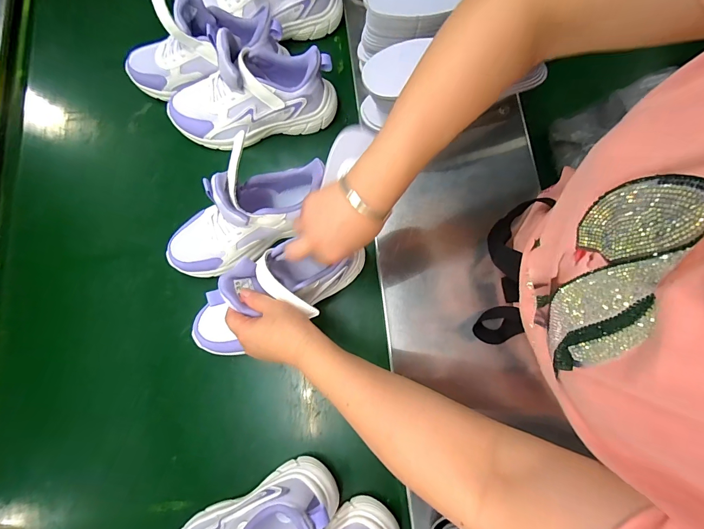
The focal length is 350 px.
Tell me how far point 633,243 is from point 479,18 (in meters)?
0.182

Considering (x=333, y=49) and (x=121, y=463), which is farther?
(x=333, y=49)

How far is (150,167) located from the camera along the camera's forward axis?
534mm

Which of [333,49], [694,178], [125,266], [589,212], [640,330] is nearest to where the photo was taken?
[694,178]

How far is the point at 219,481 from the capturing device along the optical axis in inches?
17.57

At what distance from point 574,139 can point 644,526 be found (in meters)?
1.245

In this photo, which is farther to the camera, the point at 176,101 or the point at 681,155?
the point at 176,101

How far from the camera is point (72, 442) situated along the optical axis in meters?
0.452

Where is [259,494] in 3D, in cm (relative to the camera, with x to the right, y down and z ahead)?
(-10.5, 26.1, 39.9)

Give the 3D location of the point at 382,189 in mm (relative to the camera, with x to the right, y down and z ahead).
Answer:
(27, -66, 310)

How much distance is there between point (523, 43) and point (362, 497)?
48.6 cm

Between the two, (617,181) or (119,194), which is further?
(119,194)

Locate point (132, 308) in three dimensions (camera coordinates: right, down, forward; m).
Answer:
(-0.315, 0.063, 0.504)

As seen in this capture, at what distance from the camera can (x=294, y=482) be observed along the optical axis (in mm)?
408

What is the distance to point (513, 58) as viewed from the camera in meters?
0.253

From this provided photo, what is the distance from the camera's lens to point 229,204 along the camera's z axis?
385mm

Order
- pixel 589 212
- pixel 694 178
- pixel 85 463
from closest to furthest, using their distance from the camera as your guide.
pixel 694 178 → pixel 589 212 → pixel 85 463

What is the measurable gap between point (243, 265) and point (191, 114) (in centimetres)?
27.3

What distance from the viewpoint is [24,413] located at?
46.7 cm

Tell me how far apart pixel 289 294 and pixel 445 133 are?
0.718ft

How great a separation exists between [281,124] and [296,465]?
463 millimetres

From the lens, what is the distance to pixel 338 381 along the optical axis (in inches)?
12.08

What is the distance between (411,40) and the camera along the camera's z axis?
43.0cm
